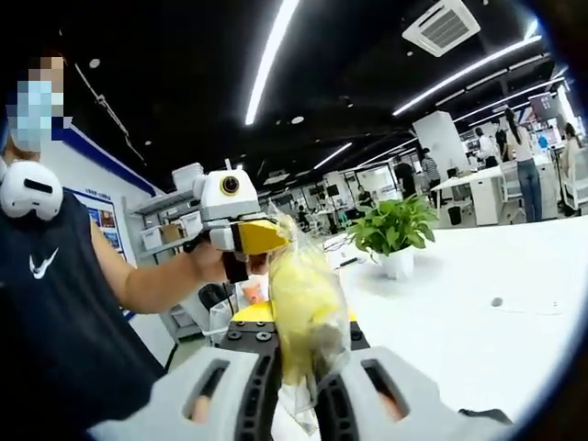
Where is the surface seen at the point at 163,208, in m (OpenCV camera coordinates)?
(-1.873, -0.121, 2.287)

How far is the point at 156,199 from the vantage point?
73.97 inches

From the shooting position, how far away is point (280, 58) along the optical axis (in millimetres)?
1660

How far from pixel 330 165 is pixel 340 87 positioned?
330.2cm

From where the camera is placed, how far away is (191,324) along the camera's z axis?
209.0 centimetres

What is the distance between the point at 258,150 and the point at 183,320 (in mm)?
3590

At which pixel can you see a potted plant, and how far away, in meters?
(393, 234), 0.586 meters

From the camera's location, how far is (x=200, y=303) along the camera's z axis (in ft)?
4.291

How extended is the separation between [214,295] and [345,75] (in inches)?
122.94

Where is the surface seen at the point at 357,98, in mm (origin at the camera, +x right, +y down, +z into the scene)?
(1121, -2144, 2924)

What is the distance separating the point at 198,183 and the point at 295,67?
7.971 ft

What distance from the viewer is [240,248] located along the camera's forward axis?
0.562ft

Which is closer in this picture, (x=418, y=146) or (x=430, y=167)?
(x=430, y=167)

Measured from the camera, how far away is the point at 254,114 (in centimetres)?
245.5

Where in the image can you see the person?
[64, 303]

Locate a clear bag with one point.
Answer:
[303,312]

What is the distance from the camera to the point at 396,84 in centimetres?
252.2

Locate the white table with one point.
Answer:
(478, 322)

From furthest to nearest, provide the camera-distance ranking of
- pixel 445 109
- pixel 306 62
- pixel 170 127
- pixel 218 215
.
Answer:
pixel 445 109, pixel 170 127, pixel 306 62, pixel 218 215

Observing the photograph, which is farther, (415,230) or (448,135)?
(448,135)

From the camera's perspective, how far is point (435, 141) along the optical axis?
12.795 feet
